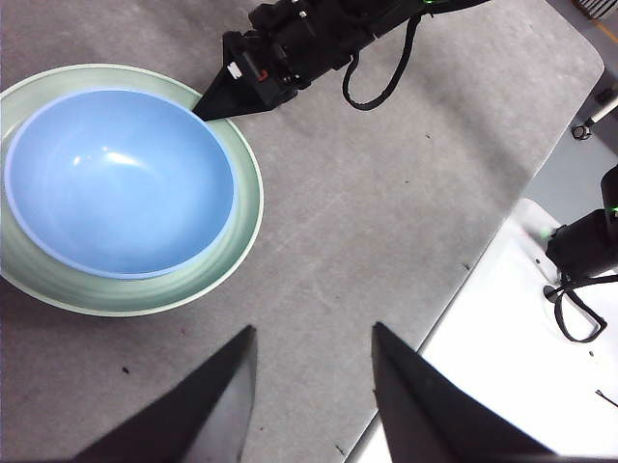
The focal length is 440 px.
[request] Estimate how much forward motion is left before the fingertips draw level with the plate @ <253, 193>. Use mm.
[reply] 235 mm.
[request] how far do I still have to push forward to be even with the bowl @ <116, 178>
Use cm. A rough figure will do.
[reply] 22 cm.
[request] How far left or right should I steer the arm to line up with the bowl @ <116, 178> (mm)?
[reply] Left by 153 mm.
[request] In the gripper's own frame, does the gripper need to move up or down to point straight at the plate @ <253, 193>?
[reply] Down.
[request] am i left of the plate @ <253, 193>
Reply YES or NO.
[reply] NO.
